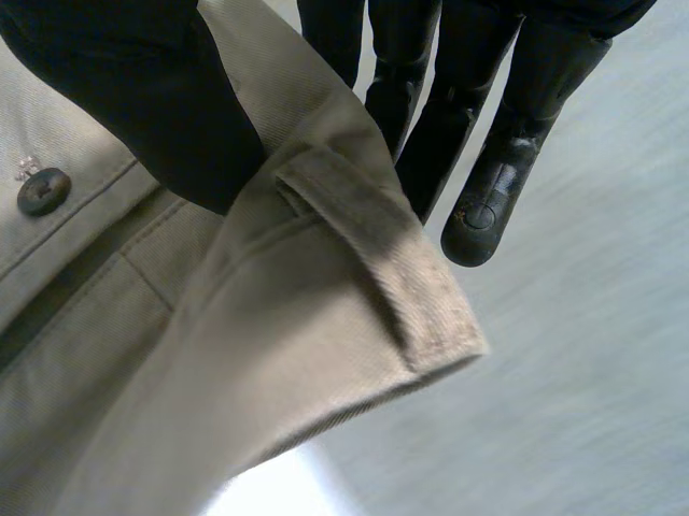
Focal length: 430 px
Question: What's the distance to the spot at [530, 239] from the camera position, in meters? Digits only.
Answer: 0.578

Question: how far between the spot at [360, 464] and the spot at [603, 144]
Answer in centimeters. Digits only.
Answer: 55.6

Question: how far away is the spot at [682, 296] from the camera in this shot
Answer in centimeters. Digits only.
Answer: 53.8

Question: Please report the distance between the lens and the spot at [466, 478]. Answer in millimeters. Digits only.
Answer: 573

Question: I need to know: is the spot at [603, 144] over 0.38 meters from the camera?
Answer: yes

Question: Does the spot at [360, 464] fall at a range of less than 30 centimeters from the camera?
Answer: no

